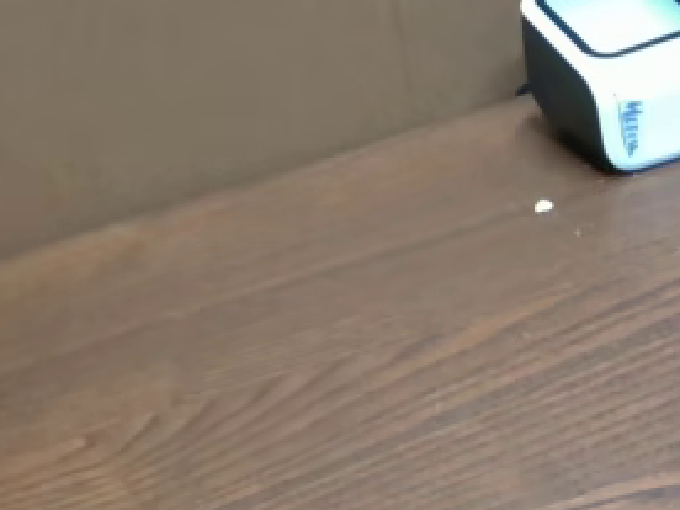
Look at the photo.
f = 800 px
sensor-to-spot at <314, 471> distance:
340 mm
farther-by the spot at <220, 35> vs the spot at <617, 259>:
145 mm
camera range to the spot at <619, 3>:
519 mm
far object the spot at <649, 134> vs the spot at <70, 149>:
the spot at <70, 149>
the spot at <279, 198> depth estimate:
580 mm
line length the spot at <314, 471> to the spot at <220, 35>:
351 mm
